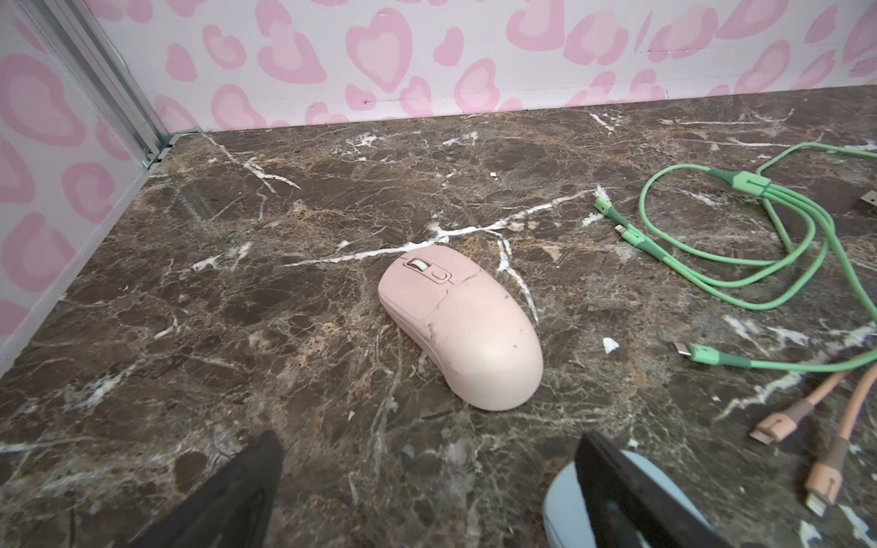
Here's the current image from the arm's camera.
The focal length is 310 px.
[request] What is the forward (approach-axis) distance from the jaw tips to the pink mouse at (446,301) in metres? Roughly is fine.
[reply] 0.08 m
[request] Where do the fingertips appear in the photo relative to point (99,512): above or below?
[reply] above
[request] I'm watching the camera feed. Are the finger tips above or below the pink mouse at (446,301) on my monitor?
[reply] below
